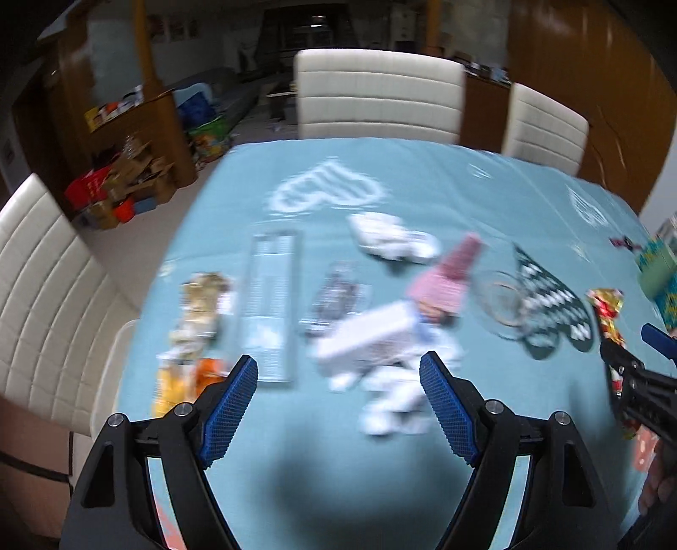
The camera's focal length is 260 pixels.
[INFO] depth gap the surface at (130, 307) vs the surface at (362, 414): 344 millimeters
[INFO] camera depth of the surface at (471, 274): 256 millimeters
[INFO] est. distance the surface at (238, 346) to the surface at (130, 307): 557 millimeters
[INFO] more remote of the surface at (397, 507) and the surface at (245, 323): The surface at (245, 323)
